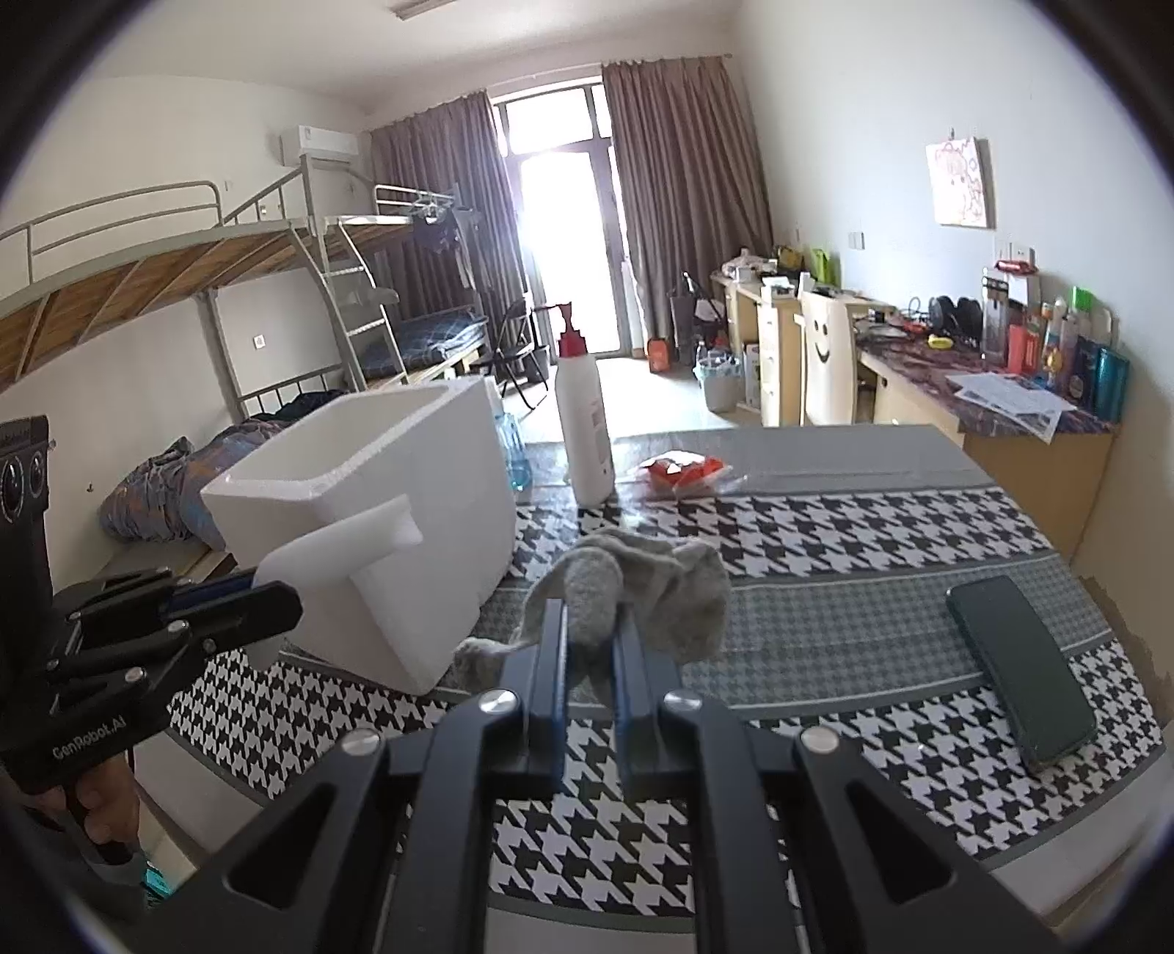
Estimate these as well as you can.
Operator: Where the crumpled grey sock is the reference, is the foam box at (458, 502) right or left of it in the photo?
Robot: left
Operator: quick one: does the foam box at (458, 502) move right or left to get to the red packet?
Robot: right
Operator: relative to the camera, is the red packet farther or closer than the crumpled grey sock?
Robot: farther
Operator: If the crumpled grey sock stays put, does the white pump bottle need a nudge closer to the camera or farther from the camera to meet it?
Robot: closer
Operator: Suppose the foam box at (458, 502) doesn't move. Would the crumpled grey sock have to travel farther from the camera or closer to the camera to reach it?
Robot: farther
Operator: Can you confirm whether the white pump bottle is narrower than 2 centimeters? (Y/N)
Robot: N
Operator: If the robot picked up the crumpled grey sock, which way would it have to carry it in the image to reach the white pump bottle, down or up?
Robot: up
